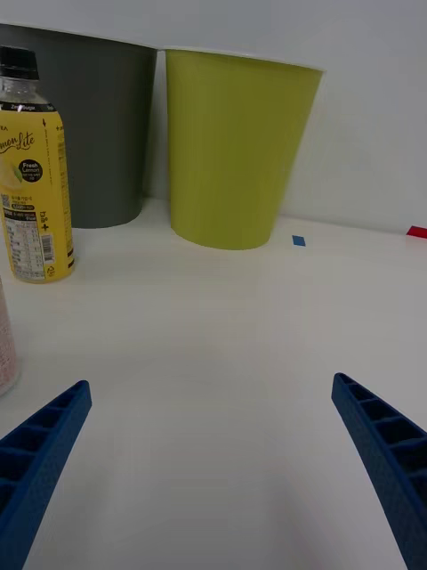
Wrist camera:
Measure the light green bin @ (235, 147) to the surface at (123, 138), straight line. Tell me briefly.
About 15.0 cm apart.
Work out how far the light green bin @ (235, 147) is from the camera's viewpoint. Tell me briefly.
40.8 cm.
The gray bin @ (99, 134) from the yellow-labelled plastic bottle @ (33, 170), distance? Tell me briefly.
Best guess: 15.0 cm.
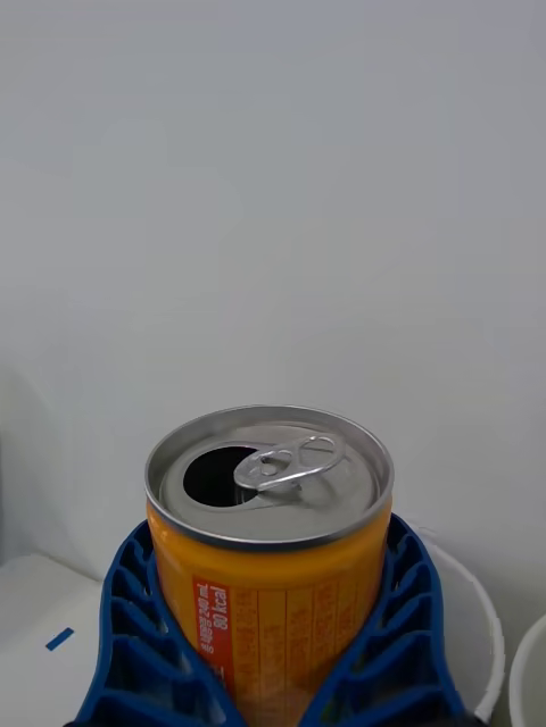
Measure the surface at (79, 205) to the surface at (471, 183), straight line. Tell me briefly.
About 40.8 cm apart.
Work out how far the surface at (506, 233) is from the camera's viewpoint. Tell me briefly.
29.2 cm.
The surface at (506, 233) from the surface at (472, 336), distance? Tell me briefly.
Best guess: 7.1 cm.
